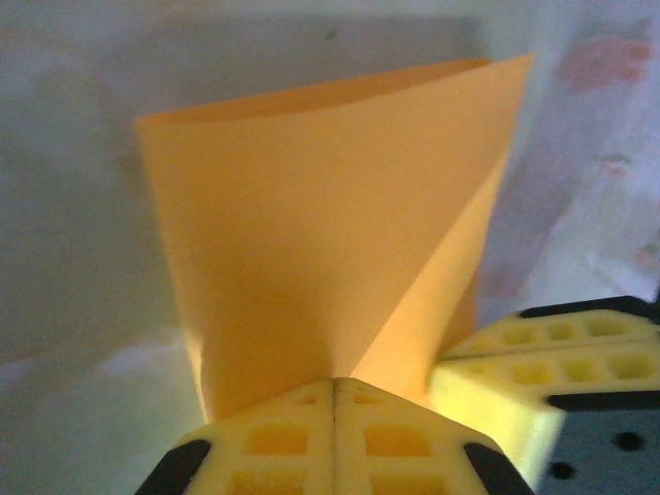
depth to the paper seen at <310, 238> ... 3.1 inches
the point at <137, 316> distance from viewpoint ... 2.5 inches
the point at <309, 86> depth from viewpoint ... 2.9 inches
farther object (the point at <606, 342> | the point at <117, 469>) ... The point at <606, 342>
